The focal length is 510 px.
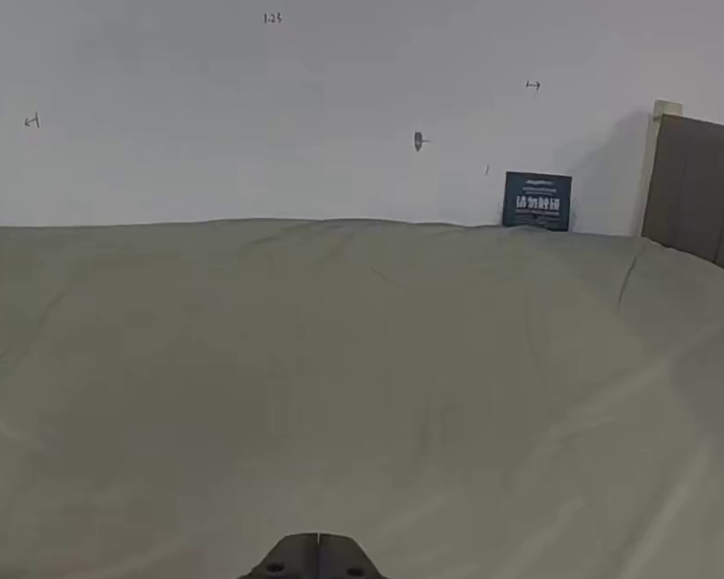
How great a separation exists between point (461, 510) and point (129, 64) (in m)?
1.166

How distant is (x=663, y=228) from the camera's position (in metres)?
1.044

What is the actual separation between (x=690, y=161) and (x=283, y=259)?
884mm

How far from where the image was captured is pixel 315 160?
1.160 meters

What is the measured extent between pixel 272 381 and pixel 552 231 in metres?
0.851

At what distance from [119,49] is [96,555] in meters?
1.131

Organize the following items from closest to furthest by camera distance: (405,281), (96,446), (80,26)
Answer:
1. (96,446)
2. (405,281)
3. (80,26)

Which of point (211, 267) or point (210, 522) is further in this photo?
point (211, 267)

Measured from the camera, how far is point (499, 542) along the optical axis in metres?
0.340

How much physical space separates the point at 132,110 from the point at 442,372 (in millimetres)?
986

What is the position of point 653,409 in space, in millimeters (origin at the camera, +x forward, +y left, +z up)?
(480, -314, -123)

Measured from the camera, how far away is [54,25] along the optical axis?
99.8 cm

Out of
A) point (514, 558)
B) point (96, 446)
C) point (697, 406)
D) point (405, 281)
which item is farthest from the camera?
point (405, 281)

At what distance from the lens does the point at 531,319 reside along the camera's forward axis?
0.679 m

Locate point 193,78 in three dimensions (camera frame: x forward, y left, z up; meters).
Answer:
(1.076, 0.381, 0.495)

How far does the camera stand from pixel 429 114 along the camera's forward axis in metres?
1.133

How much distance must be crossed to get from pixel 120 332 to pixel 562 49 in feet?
3.648

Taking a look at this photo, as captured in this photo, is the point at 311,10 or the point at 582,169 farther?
the point at 582,169

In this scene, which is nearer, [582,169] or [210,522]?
[210,522]

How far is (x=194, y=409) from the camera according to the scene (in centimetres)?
46.6

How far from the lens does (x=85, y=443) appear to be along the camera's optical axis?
40.6 cm

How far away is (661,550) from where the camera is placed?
1.053 ft

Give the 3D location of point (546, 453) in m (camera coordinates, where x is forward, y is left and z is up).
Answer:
(0.430, -0.170, -0.146)
